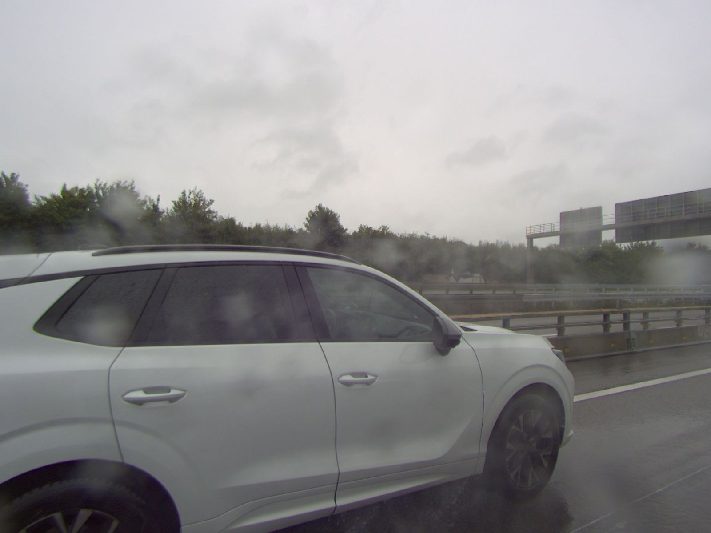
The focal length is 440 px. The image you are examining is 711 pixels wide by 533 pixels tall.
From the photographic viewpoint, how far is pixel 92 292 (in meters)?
1.81

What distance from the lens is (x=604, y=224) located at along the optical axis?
1954 inches

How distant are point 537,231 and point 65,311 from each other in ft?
196

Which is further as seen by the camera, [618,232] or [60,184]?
[618,232]

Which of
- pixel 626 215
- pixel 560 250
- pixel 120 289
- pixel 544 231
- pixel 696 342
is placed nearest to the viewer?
pixel 120 289

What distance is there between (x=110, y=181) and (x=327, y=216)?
19.8 meters

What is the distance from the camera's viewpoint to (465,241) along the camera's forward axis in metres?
58.0

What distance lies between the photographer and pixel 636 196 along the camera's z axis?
157ft

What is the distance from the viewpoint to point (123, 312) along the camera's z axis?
6.19ft

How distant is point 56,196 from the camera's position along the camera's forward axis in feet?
103

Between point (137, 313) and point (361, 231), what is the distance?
1736 inches

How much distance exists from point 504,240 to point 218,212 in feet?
126

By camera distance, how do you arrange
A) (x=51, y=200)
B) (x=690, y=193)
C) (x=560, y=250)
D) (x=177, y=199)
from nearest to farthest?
(x=51, y=200) < (x=177, y=199) < (x=690, y=193) < (x=560, y=250)

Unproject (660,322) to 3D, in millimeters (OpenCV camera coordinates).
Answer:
(6726, 1189, 10052)

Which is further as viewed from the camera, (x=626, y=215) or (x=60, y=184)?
(x=626, y=215)

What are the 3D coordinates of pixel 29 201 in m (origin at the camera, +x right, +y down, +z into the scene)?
(-24.79, -4.76, 31.91)

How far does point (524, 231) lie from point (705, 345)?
161 ft

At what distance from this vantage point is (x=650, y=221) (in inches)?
1838

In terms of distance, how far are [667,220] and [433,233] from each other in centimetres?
2561

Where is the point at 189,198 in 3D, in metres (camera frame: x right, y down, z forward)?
(-14.57, -5.72, 37.55)

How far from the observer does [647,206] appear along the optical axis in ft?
155

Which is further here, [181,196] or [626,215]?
[626,215]

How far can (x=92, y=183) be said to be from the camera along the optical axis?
3314 cm
